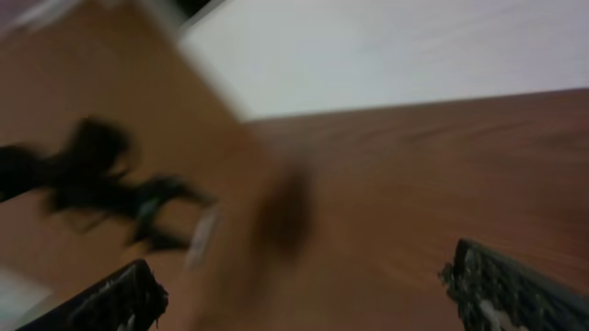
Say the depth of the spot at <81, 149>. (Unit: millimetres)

I'd estimate 408 mm.

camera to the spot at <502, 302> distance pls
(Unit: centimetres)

Roughly 7.2 cm.

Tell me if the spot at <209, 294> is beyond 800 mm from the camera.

No

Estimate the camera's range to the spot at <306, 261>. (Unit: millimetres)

About 489 mm.

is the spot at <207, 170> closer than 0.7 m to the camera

No

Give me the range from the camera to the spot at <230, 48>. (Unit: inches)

The depth is 35.0 in.

